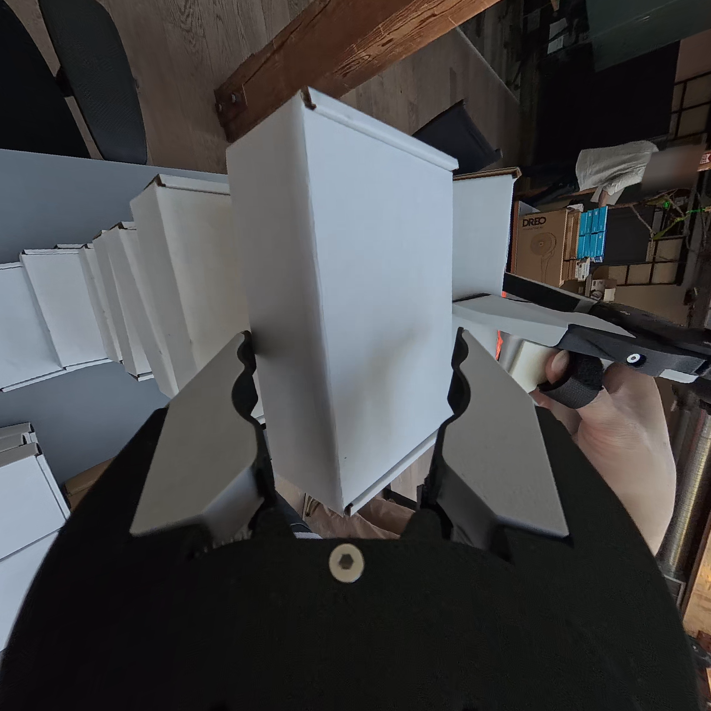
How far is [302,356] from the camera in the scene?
0.11 m

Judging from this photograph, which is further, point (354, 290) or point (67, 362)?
point (67, 362)

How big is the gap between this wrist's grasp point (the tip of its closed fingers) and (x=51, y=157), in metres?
0.60

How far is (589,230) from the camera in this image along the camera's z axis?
2.35 m

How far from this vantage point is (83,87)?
47.0 cm

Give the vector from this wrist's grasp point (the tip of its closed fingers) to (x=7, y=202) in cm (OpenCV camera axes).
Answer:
(-48.2, -19.8, 26.1)

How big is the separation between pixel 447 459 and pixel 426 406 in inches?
3.46

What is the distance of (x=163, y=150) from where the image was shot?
45.27 inches

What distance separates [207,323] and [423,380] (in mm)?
133

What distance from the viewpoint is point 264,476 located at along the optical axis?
0.07m

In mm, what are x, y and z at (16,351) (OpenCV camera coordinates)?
(-457, -6, 402)

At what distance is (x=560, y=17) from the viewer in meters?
3.43

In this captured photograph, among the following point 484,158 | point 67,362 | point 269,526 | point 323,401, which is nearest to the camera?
point 269,526

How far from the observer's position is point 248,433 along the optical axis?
7.9 centimetres

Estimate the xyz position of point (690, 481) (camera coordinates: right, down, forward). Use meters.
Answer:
(5.035, 1.903, 4.489)

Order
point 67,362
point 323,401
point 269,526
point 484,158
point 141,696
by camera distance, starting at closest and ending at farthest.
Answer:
point 141,696, point 269,526, point 323,401, point 67,362, point 484,158

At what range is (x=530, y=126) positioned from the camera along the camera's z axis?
4.86 meters

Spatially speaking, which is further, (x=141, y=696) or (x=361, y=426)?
(x=361, y=426)

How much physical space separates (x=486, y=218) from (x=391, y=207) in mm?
80

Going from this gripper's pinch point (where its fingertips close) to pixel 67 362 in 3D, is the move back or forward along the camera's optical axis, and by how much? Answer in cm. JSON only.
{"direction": "forward", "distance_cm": 25.0}

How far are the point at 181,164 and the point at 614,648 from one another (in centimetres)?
159.4

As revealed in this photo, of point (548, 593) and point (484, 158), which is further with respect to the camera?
point (484, 158)

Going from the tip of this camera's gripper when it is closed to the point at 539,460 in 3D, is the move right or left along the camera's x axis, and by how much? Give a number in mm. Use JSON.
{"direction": "right", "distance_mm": 45}

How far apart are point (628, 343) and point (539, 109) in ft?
21.28

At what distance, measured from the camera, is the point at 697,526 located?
445.5cm

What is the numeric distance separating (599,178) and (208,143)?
3136 mm

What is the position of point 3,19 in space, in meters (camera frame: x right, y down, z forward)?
(-0.600, -0.573, 0.509)
